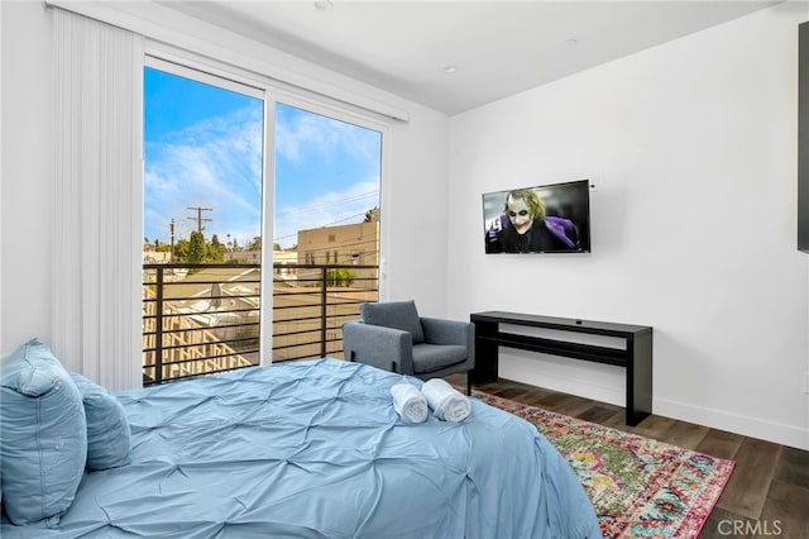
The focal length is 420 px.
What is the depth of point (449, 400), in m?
1.671
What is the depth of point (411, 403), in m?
1.645
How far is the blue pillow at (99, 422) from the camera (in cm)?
132.5
